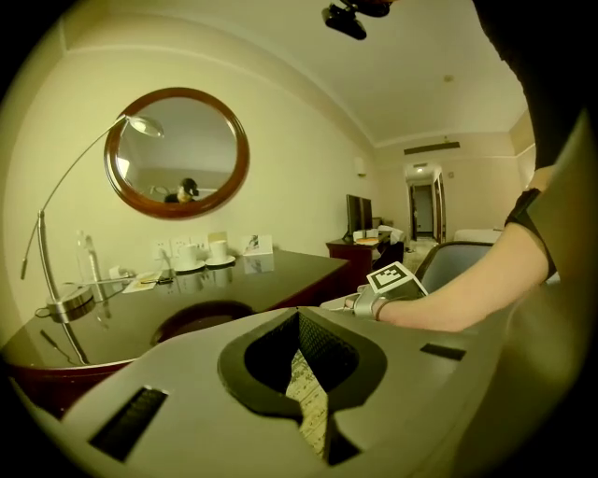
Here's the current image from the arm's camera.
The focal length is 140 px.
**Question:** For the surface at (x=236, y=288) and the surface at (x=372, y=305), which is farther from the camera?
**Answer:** My answer is the surface at (x=236, y=288).

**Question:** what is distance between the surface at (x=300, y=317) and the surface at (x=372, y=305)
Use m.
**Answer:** Somewhere around 0.143 meters.

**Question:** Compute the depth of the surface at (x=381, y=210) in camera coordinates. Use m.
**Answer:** It's roughly 3.069 meters from the lens.

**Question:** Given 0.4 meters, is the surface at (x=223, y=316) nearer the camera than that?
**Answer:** yes

